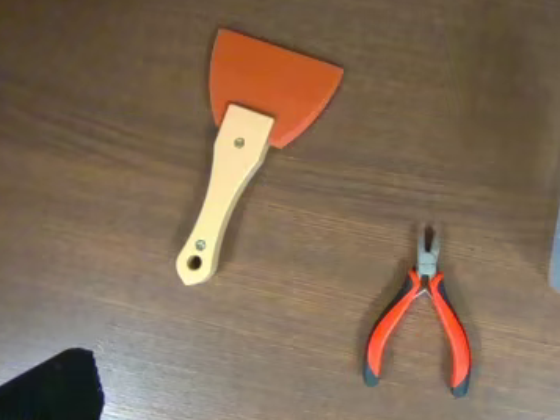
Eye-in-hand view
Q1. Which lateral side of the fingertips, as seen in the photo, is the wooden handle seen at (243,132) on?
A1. left

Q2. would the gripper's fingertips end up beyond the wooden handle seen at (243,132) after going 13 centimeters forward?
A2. No

